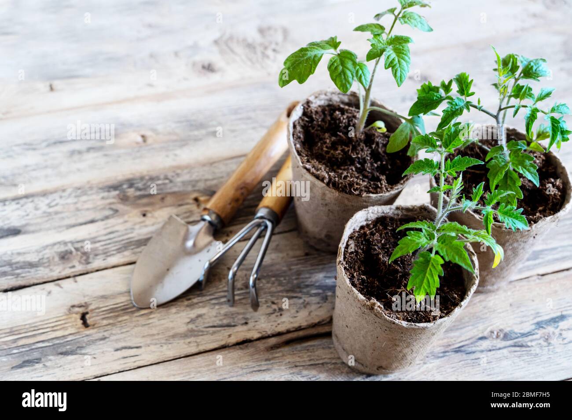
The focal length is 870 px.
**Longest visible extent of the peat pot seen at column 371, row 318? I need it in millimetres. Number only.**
107

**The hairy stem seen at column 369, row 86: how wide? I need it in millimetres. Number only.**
4

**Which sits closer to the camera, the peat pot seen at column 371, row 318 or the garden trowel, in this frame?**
peat pot

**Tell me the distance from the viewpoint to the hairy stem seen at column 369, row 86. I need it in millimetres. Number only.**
564

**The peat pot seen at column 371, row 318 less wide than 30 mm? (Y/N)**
N

